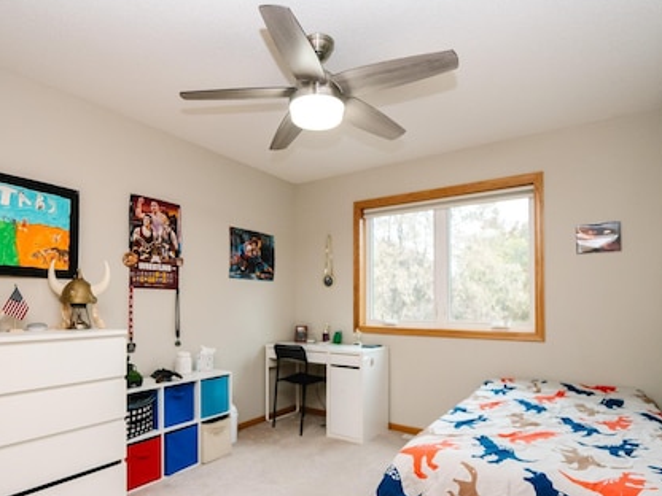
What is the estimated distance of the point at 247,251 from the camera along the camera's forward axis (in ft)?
13.7

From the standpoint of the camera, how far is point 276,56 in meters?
2.43

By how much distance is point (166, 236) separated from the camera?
338 centimetres

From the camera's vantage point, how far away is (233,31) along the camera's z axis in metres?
2.22

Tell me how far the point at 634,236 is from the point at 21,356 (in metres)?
3.93

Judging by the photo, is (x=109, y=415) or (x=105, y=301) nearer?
(x=109, y=415)

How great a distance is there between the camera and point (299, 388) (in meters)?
4.50

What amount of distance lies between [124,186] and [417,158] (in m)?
2.55

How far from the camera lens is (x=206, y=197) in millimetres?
3793

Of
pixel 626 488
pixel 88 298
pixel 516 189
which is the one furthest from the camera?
pixel 516 189

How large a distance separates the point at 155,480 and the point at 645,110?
4259 millimetres

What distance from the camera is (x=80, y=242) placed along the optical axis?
2778 millimetres

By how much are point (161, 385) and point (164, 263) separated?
3.31ft

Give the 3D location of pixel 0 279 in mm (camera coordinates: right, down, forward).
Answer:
(-1897, 183, 2331)

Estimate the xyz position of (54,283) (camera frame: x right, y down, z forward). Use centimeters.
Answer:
(-169, 23, 250)

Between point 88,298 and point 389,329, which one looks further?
point 389,329

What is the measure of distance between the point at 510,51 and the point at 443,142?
4.24ft

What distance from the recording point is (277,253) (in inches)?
181

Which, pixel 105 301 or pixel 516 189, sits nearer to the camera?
pixel 105 301

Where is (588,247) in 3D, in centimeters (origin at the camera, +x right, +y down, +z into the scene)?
(191, 2, 340)

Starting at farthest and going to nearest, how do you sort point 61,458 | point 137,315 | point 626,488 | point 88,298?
point 137,315, point 88,298, point 61,458, point 626,488

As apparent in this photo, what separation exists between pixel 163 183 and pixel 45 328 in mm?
1469

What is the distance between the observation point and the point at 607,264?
3.33 m
